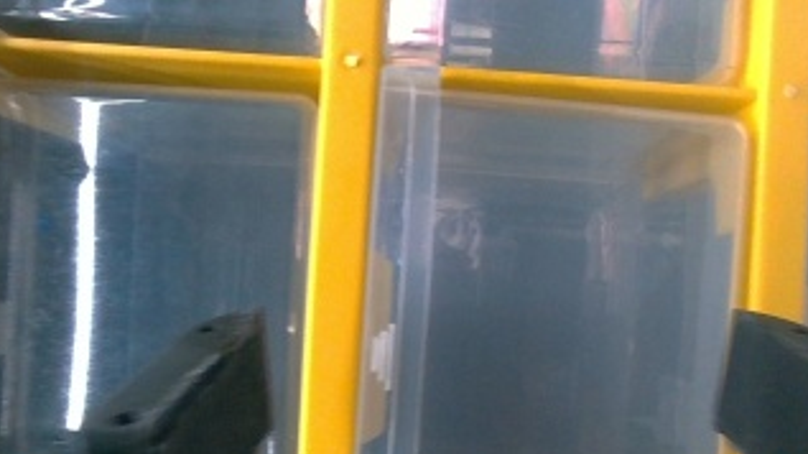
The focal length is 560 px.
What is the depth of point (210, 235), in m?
0.138
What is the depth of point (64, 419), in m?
0.123
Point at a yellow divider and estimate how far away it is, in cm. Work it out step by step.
Location: (332, 314)
Edges: (307, 301), (363, 305)
Span in pixels = √((363 - 307)² + (305 - 301)²) = 56 px
Real span ≈ 1.2 cm
Depth = focal length × real span / span in pixels = 560 × 1.2 / 56 = 12.0 cm
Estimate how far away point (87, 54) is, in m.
0.120
